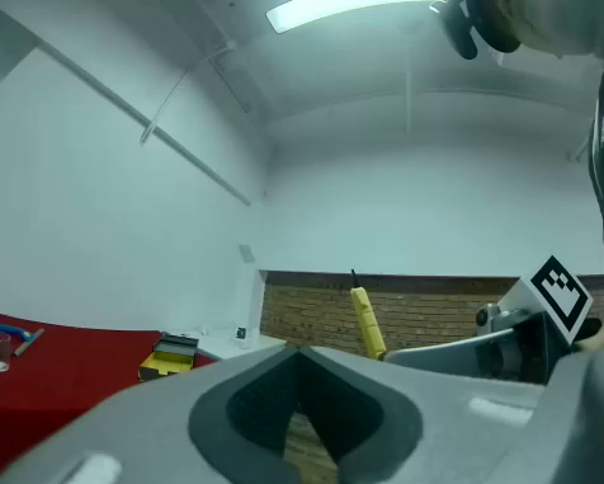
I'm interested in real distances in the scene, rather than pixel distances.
Kindly provide the distance between point 140,294 and point 212,141. 1.55 m
please estimate depth for point 212,141 1.72 m
Point 264,112 farther than point 409,234 by? 0.56 m
